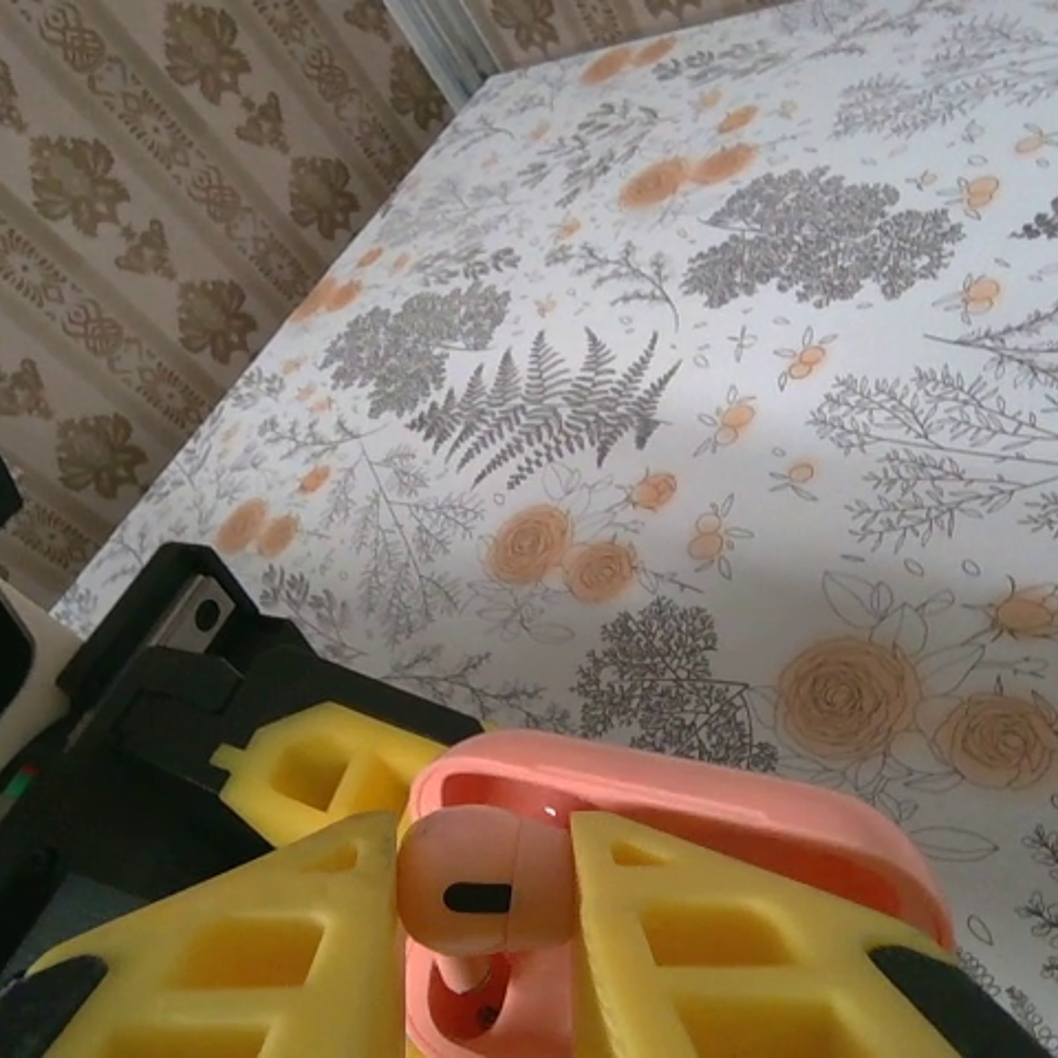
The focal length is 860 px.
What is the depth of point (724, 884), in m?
0.073
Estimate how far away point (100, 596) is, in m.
0.561
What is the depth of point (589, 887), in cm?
7.3
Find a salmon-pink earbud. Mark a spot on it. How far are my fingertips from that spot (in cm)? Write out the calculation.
Where the fingertips would meet: pixel (484, 856), depth ≈ 9.3 cm
Salmon-pink earbud: pixel (483, 871), depth ≈ 8.5 cm
Ahead = object depth - fingertip depth = 8.5 - 9.3 = -0.8 cm
Right of the fingertips ≈ 0.0 cm
Down from the fingertips ≈ -0.2 cm
Distance = sqrt(ahead^2 + right^2 + down^2) = sqrt((-0.8)^2 + 0.0^2 + (-0.2)^2) = 0.8 cm
